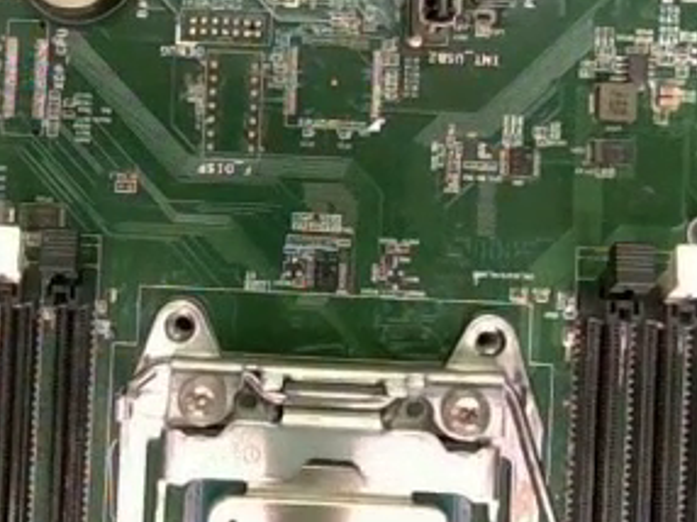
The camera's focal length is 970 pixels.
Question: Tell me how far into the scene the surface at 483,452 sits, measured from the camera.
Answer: about 6.8 inches

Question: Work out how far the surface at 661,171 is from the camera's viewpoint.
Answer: about 7.1 inches

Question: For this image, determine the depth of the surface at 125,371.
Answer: about 6.8 inches

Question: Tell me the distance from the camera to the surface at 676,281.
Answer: about 6.4 inches

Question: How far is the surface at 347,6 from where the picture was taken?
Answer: about 7.0 inches

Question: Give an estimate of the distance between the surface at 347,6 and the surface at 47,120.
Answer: about 2.3 inches

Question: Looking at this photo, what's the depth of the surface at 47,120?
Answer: about 6.8 inches

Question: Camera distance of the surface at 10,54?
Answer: about 6.8 inches

